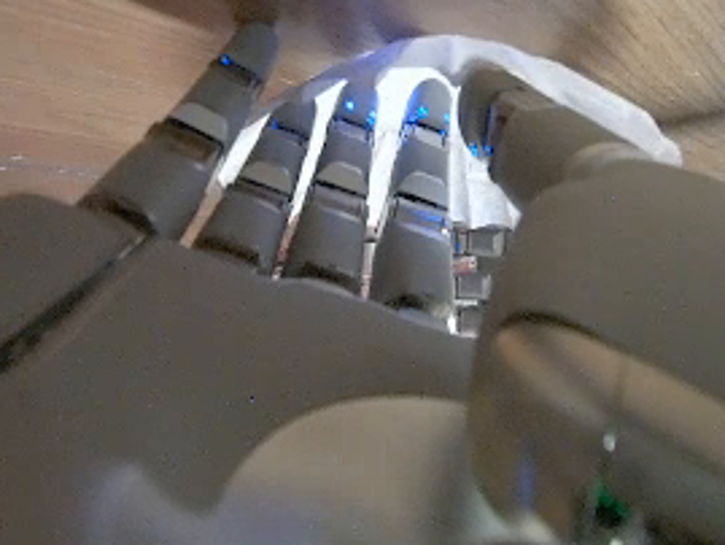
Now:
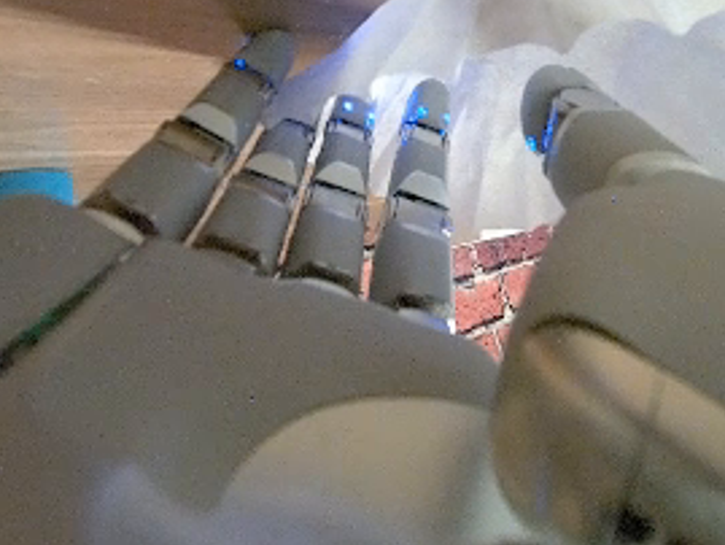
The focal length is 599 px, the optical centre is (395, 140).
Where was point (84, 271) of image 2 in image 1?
on the gripper
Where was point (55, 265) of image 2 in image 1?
on the gripper
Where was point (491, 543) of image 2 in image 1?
moved
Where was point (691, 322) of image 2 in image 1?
moved
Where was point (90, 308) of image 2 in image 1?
on the gripper
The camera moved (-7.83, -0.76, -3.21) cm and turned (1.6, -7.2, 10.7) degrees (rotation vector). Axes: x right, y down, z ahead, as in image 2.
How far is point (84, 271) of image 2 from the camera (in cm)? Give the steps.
Match in image 1: it moves with the camera, so can't triangulate
Depth by eye ≈ 6.6 cm
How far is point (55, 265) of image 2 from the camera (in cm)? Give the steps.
Match in image 1: it moves with the camera, so can't triangulate
Depth by eye ≈ 6.5 cm
